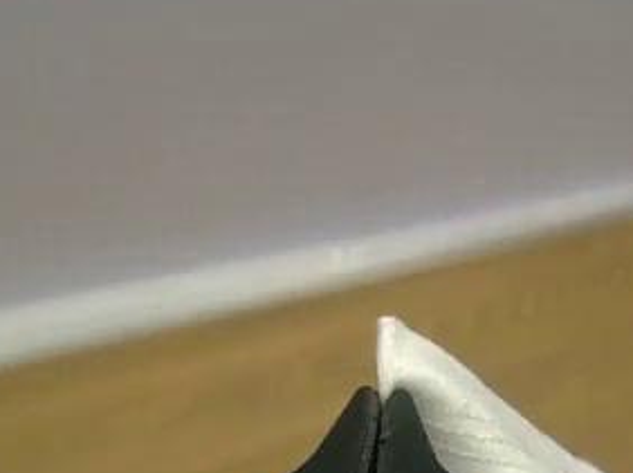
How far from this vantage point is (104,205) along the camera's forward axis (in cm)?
54.5

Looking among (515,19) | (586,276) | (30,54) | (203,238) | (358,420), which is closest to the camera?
(358,420)

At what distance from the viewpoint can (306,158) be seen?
578 millimetres

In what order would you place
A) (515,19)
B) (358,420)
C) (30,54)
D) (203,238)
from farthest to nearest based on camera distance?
1. (203,238)
2. (515,19)
3. (30,54)
4. (358,420)

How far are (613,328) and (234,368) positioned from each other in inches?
10.96

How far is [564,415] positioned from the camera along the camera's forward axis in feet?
1.859

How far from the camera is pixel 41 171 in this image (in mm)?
511

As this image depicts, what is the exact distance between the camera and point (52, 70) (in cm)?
46.8

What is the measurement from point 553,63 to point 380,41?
14.1cm

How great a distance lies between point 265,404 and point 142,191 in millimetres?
150

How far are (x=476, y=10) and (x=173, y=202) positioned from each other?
0.222 meters

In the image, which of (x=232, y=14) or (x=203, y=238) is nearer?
(x=232, y=14)

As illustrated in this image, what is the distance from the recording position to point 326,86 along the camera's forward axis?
0.542m

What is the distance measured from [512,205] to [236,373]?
269 millimetres

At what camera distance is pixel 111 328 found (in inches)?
22.94

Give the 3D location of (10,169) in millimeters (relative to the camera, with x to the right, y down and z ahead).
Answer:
(-165, -36, 502)

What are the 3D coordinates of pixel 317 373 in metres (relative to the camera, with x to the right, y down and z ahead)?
(0.001, 0.089, 0.572)

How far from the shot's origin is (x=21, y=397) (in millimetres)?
539

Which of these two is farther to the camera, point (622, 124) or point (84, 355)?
point (622, 124)

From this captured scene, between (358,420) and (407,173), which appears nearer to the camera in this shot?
(358,420)

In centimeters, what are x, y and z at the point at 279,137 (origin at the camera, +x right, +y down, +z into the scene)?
(-2.2, -6.1, 55.9)

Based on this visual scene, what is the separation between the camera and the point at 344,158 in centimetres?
59.1

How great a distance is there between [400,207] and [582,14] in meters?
0.184
